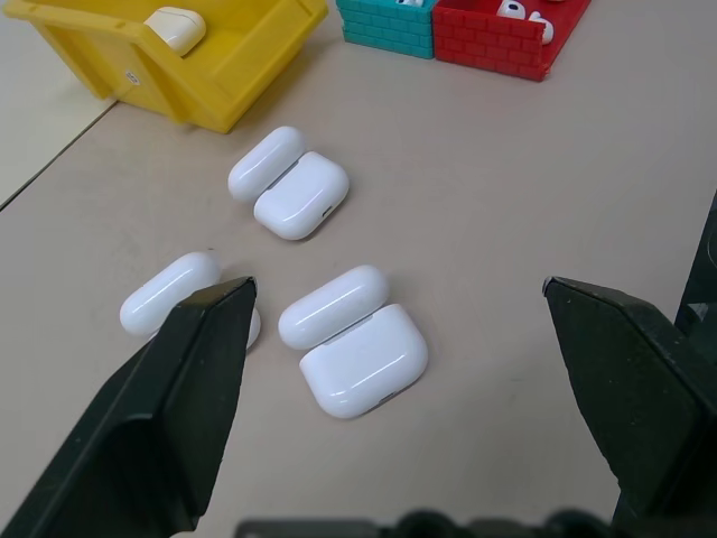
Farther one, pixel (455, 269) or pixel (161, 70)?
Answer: Of pixel (455, 269) and pixel (161, 70), the one farther from the camera is pixel (161, 70).
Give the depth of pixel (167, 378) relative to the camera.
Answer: The image puts pixel (167, 378) at a depth of 6 cm.
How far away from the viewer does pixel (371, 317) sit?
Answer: Pixel (371, 317) lies at roughly 18 cm from the camera.
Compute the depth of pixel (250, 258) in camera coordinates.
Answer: The image puts pixel (250, 258) at a depth of 22 cm.
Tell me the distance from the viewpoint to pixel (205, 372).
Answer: Judging by eye, pixel (205, 372) is 7 cm from the camera.
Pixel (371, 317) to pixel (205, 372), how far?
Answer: From pixel (371, 317) to pixel (205, 372) it is 11 cm.
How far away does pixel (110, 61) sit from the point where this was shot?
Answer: The camera sees pixel (110, 61) at a depth of 26 cm.
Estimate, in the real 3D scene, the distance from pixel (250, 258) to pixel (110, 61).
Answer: Pixel (250, 258) and pixel (110, 61) are 15 cm apart.
